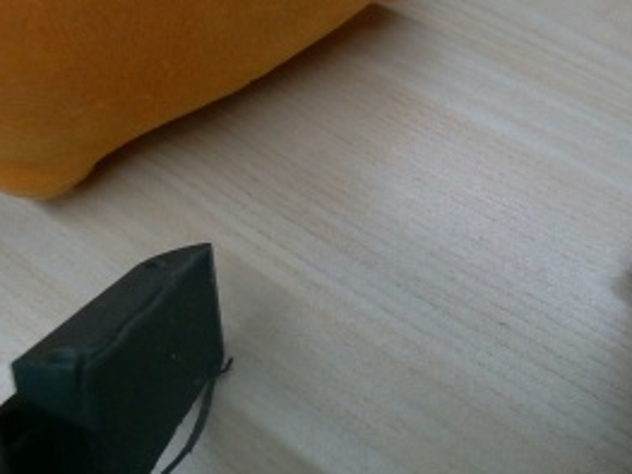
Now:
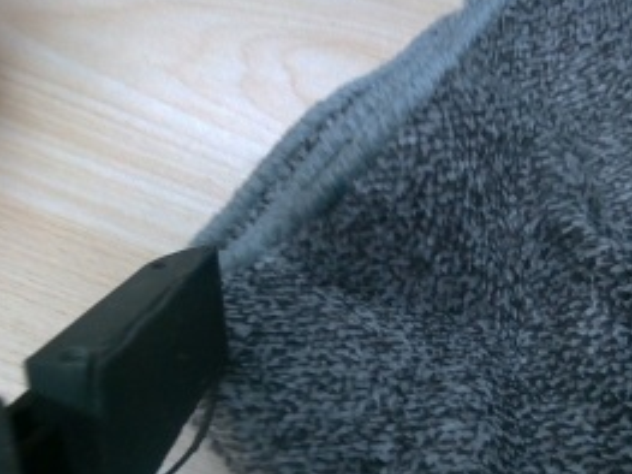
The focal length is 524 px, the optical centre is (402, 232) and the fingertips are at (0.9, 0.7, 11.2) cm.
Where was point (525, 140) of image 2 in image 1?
out of view
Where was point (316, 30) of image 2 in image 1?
out of view
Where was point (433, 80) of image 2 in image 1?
out of view
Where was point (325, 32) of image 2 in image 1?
out of view
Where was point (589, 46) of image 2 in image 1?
out of view
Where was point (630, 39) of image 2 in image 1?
out of view
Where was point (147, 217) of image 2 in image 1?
[606, 155]
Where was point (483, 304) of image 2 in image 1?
out of view
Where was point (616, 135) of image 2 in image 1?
out of view
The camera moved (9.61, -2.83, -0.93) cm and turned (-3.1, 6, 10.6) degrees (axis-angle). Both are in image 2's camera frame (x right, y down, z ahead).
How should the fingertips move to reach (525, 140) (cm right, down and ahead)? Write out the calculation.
Match in image 1: out of view, so can't triangulate
Depth by eye ≈ 10.7 cm
Right of the camera = (x − centre x) × depth / focal length = (525 − 402) × 10.7 / 524 = 2.5 cm
Down from the camera = (y − centre y) × depth / focal length = (140 − 232) × 10.7 / 524 = -1.9 cm
From the fingertips = (right, down, depth) − fingertips = (2.5, -1.9, 10.7) − (0.9, 0.7, 11.2) = (1.6, -2.6, -0.5) cm
Between the fingers? no
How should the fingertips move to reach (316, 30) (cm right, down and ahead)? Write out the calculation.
Match in image 1: out of view, so can't triangulate
Depth by eye ≈ 16.2 cm
Right of the camera = (x − centre x) × depth / focal length = (316 − 402) × 16.2 / 524 = -2.7 cm
Down from the camera = (y − centre y) × depth / focal length = (30 − 232) × 16.2 / 524 = -6.2 cm
From the fingertips = (right, down, depth) − fingertips = (-2.7, -6.2, 16.2) − (0.9, 0.7, 11.2) = (-3.6, -6.9, 5.0) cm
Between the fingers? no
